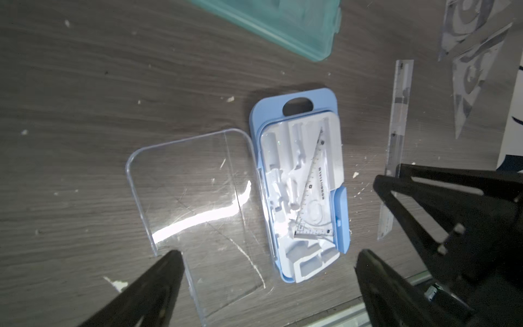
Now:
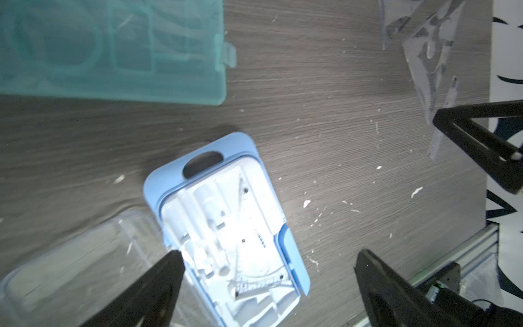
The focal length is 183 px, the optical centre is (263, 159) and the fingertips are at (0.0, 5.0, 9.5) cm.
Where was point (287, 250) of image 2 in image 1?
[340, 208]
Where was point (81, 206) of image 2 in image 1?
[198, 112]
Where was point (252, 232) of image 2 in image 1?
[318, 181]
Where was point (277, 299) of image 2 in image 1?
[322, 250]
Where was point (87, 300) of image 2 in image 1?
[181, 198]
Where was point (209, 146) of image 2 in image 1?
[306, 93]
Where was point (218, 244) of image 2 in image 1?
[294, 181]
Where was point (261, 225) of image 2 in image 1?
[326, 178]
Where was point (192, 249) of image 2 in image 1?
[275, 179]
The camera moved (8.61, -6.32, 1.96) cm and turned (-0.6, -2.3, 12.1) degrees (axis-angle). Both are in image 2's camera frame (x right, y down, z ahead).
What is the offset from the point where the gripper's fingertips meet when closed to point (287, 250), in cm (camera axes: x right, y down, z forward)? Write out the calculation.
Same point in image 1: (340, 208)
Lens distortion: small
With the camera's turn undone = (340, 208) rotated by (0.6, 2.3, -12.1) degrees = (357, 189)
Disparity in x = 357 - 287 = 70 px
Pixels from centre = 357 - 263 = 94 px
Depth = (focal length * move right - pixels from centre * move ahead) / disparity = (183 * 8.61 - 94 * 1.96) / 70 = (1575.63 - 184.24) / 70 = 1391.39 / 70 = 19.9 cm
Right of the camera: about 2.6 cm
Down from the camera: about 9.4 cm
Offset = (right, down, depth) - fingertips = (2.6, 9.4, 19.9) - (0.0, 5.0, 9.5) = (2.6, 4.4, 10.4) cm
If I closed now, would that point be between the fingertips? no
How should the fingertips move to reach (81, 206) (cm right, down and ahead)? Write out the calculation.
Same point in image 1: (198, 112)
Lens distortion: small
With the camera's turn undone = (198, 112) rotated by (0.6, 2.3, -12.1) degrees = (198, 124)
Disparity in x = 198 - 81 = 117 px
Pixels from centre = 198 - 263 = -65 px
Depth = (focal length * move right - pixels from centre * move ahead) / disparity = (183 * 8.61 - (-65) * 1.96) / 117 = (1575.63 - (-127.4)) / 117 = 1703.03 / 117 = 14.6 cm
Right of the camera: about -14.6 cm
Down from the camera: about 3.6 cm
Offset = (right, down, depth) - fingertips = (-14.6, 3.6, 14.6) - (0.0, 5.0, 9.5) = (-14.6, -1.4, 5.1) cm
If I closed now, would that point be between the fingertips? no
